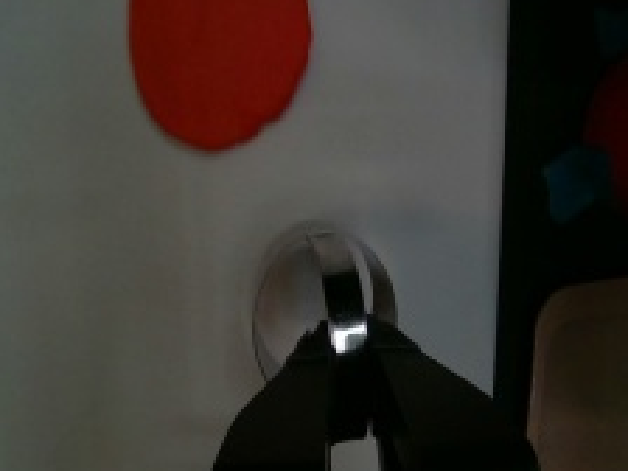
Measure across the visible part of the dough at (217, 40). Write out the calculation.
Real size ≈ 8.3 cm
Edge pixels: (130, 40), (309, 40)
Apparent size = 309 - 130 = 179 px
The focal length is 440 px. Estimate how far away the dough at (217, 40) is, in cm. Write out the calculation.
Distance = focal length × real size / apparent size = 440 × 8.3 / 179 = 20.4 cm
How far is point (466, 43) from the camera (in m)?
0.212
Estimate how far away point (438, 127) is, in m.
0.217
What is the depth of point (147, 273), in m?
0.218
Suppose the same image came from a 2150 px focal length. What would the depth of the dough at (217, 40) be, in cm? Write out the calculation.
Distance = focal length × real size / apparent size = 2150 × 8.3 / 179 = 99.7 cm
